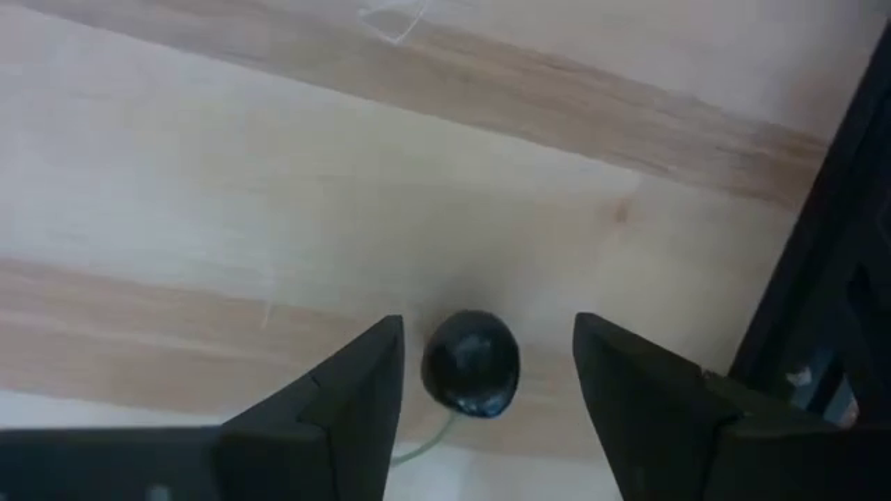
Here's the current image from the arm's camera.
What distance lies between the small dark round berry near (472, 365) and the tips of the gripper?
0.010 m.
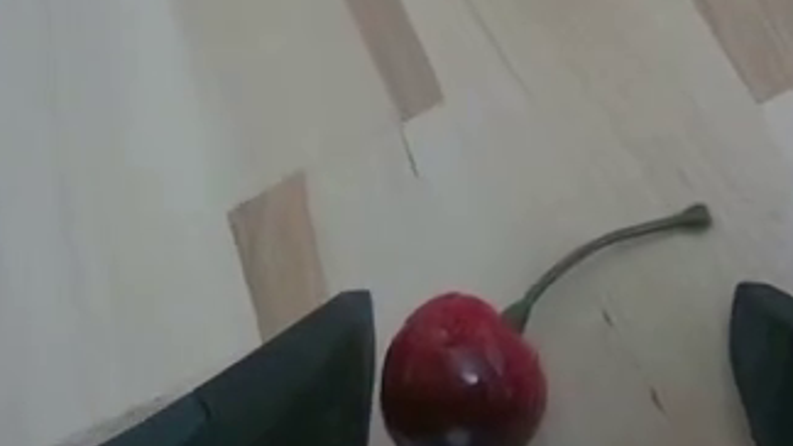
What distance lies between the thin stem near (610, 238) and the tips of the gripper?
0.014 m.
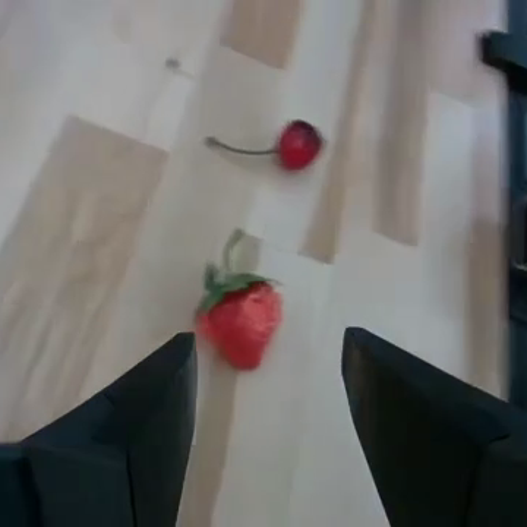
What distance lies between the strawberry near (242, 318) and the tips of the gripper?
0.060 m.
